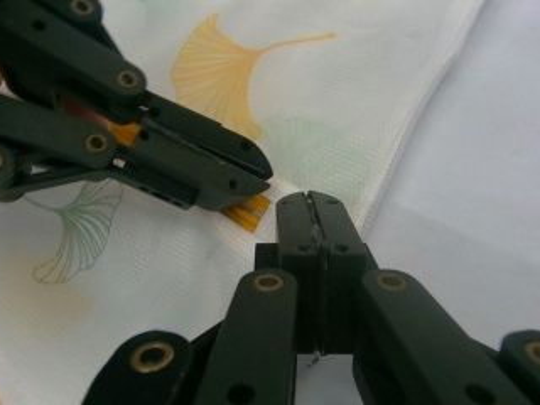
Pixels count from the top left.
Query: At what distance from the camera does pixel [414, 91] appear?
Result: 118 millimeters
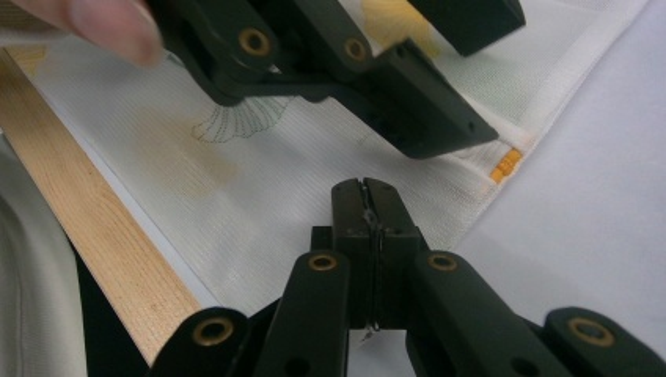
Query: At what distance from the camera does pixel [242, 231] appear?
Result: 121 millimeters
